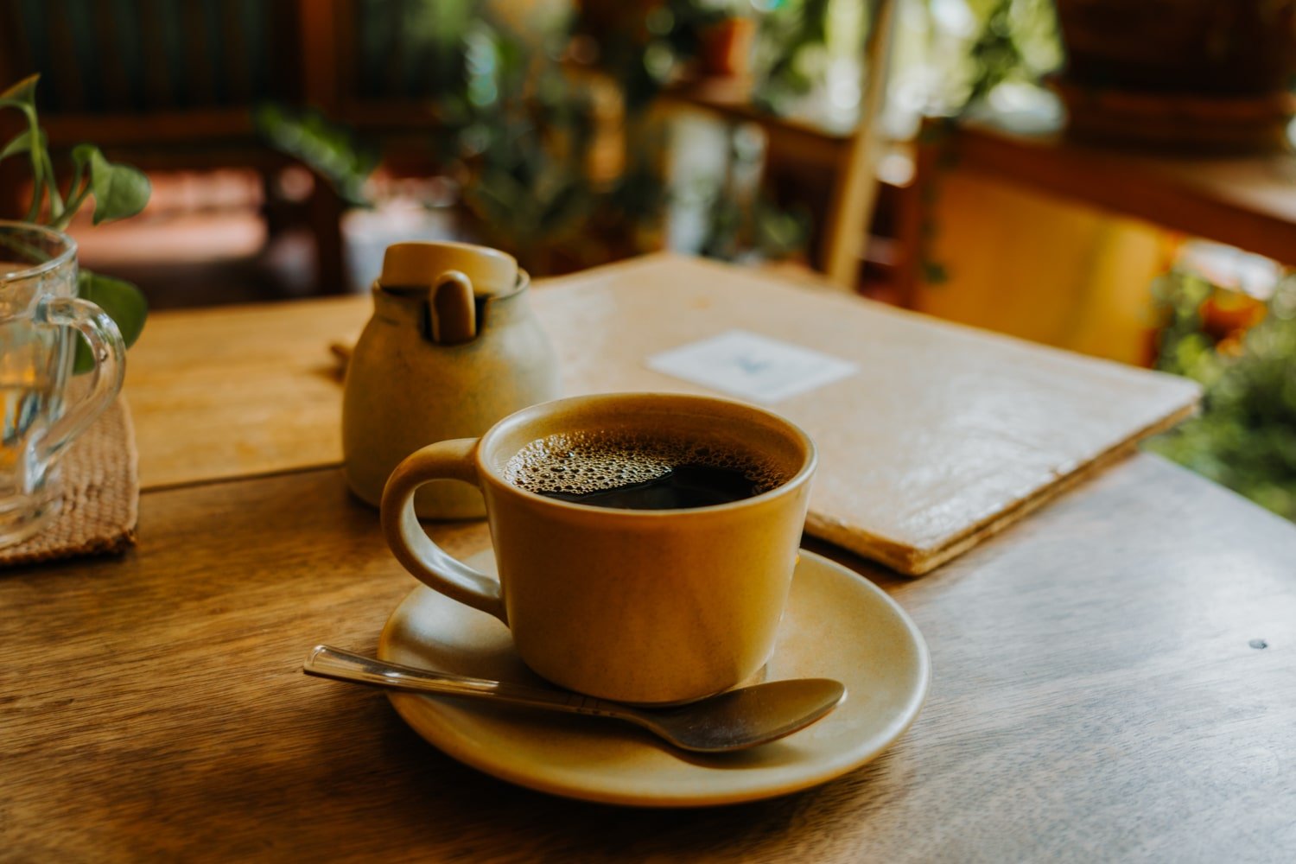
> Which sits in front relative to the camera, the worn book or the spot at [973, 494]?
the spot at [973, 494]
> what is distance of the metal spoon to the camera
about 432mm
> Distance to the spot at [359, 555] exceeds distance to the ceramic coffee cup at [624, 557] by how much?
about 125mm
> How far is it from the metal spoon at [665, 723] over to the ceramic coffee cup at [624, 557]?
about 48mm
